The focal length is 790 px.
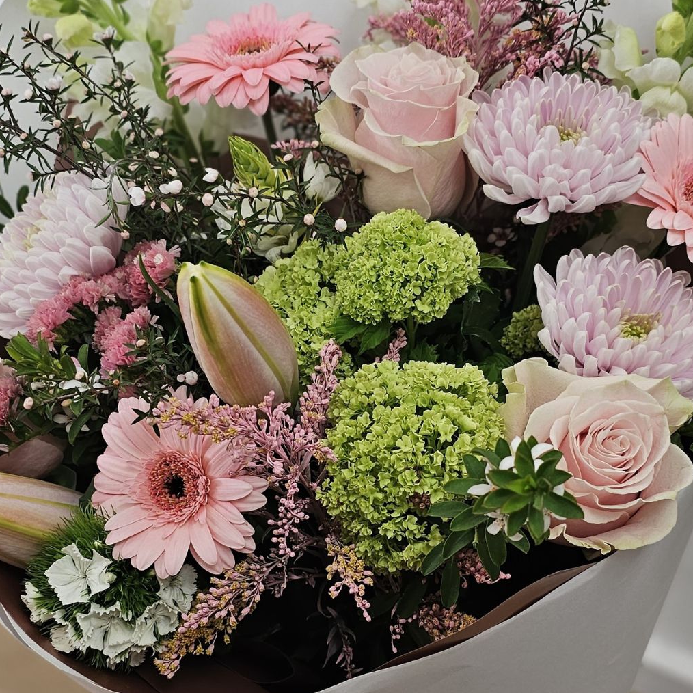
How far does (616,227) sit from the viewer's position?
2.07 ft

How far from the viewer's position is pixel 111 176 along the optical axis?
0.55 m

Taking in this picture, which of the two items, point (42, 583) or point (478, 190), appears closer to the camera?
point (42, 583)

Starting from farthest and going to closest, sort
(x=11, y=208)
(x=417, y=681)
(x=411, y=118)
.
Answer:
(x=11, y=208) → (x=411, y=118) → (x=417, y=681)

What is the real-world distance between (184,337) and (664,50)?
423 millimetres

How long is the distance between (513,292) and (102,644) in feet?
1.33

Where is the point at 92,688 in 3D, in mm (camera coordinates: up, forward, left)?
(-203, 474, 150)

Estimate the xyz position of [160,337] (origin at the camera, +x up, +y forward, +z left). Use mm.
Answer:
(5, 510, 119)

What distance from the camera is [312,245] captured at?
550mm

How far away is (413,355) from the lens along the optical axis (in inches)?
21.1

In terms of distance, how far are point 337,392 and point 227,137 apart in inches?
15.7

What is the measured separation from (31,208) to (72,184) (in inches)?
2.2

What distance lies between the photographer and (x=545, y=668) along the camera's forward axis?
1.55 feet

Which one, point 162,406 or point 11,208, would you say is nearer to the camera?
point 162,406

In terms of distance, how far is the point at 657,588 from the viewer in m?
0.52

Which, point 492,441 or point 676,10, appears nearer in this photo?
point 492,441

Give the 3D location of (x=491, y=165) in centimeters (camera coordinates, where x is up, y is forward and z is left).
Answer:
(12, 52, -10)

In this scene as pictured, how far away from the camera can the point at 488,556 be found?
42 centimetres

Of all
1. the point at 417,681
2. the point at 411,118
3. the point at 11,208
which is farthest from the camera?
the point at 11,208

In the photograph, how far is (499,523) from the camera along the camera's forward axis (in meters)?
0.40

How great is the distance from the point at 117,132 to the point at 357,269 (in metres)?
0.27

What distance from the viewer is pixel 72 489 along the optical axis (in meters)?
0.58

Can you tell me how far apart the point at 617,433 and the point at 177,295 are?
285 mm
